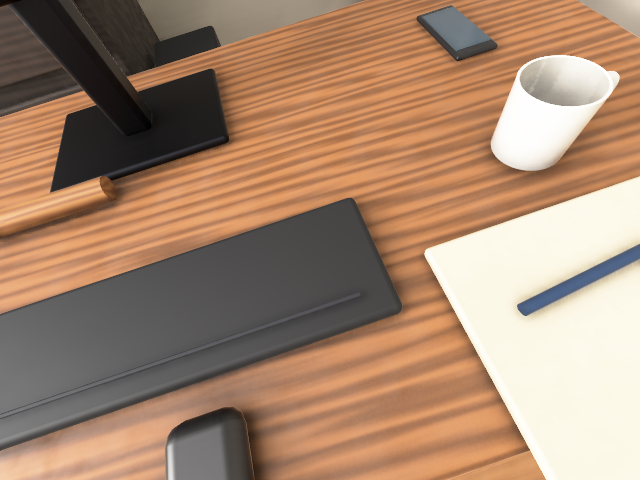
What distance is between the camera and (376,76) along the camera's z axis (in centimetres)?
50.2

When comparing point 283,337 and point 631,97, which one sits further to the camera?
point 631,97

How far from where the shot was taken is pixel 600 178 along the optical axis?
1.160 ft

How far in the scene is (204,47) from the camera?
1.203m

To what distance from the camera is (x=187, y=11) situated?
1.601m

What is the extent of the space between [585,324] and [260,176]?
0.390m

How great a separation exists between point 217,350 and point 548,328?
305 mm

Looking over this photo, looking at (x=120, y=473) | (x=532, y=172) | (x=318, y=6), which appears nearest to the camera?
(x=120, y=473)

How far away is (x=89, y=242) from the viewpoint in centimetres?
41.9

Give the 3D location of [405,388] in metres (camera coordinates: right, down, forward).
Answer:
(0.077, 0.134, 0.279)

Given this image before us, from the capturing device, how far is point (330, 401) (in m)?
0.283

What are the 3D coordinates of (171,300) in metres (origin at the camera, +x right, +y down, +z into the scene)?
(-0.162, 0.066, 0.337)

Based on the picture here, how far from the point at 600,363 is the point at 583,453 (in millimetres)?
72

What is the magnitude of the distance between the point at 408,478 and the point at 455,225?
0.246m

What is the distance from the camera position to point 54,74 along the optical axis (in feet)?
3.370

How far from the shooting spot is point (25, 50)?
3.086 feet

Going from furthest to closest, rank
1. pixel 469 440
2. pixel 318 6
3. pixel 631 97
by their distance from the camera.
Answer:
pixel 318 6 > pixel 631 97 > pixel 469 440

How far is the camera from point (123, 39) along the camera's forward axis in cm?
109.8

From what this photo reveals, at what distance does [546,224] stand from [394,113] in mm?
250

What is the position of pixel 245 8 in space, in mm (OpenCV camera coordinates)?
(-400, -1243, 1662)

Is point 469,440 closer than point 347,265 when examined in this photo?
Yes

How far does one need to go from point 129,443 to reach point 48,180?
0.435 meters
